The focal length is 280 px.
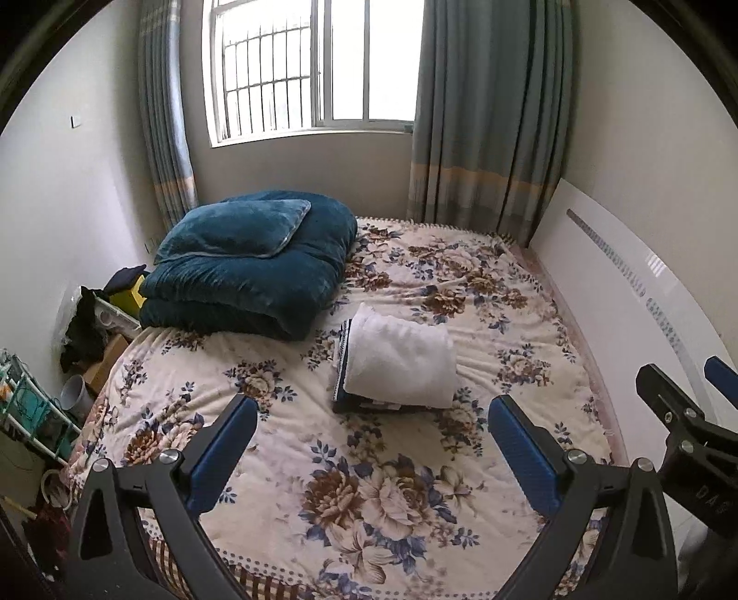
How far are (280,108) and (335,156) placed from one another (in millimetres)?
518

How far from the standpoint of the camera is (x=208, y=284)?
29.55 inches

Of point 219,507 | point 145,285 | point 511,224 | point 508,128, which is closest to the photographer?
point 219,507

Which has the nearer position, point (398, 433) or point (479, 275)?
point (398, 433)

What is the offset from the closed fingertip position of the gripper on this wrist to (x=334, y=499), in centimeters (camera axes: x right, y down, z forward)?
(-8.7, 35.6, 38.4)

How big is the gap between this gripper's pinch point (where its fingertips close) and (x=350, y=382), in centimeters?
45.8

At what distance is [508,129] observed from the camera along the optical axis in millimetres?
1079

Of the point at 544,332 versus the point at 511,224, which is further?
the point at 511,224

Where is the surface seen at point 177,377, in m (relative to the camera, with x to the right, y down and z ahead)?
(-0.605, 0.184, 0.701)

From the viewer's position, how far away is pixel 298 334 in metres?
0.815

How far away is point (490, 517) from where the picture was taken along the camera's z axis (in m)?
0.477

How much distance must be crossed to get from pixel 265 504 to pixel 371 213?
60.65 inches

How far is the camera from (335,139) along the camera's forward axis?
1.335m

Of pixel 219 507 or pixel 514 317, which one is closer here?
pixel 219 507

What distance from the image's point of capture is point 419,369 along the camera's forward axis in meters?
0.604

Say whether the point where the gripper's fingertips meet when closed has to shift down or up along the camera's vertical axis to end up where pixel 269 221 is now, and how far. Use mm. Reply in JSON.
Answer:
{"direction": "up", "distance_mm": 381}

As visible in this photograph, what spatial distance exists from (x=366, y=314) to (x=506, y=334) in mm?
543

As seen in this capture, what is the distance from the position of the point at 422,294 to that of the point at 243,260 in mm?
647

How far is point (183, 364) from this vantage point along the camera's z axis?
2.438ft

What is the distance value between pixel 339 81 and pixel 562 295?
1.623 m

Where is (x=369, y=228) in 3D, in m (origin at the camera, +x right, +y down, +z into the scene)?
(-0.027, -0.458, 1.395)

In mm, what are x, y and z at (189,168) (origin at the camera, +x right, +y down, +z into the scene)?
(-1329, -1073, 1490)

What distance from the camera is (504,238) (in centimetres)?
143.7

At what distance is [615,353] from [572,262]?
1.647 ft

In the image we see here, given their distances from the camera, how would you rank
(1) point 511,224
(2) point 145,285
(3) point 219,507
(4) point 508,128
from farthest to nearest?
(1) point 511,224 → (4) point 508,128 → (2) point 145,285 → (3) point 219,507

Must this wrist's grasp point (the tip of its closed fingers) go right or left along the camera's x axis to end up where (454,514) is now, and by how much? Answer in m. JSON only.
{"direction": "right", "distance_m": 0.174}

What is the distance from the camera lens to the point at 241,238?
877mm
